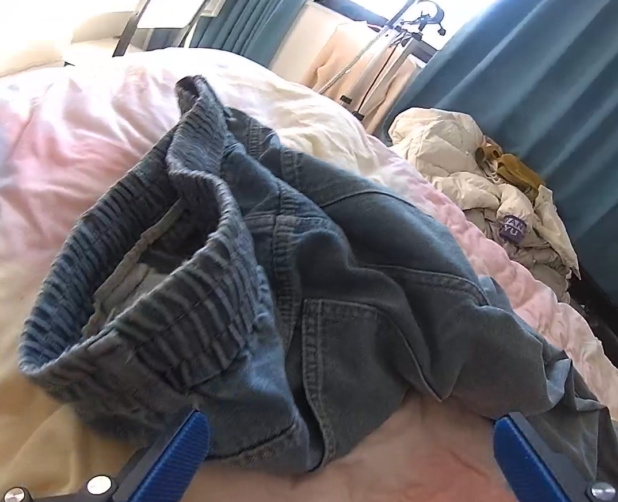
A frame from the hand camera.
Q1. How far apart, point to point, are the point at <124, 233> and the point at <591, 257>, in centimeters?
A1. ~196 cm

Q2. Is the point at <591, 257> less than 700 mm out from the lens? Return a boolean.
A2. False

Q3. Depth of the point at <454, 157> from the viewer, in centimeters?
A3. ~110 cm

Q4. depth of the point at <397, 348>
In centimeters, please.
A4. ~23 cm

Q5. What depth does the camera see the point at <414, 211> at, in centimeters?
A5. ~26 cm

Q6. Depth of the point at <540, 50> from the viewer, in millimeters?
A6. ~1087 mm

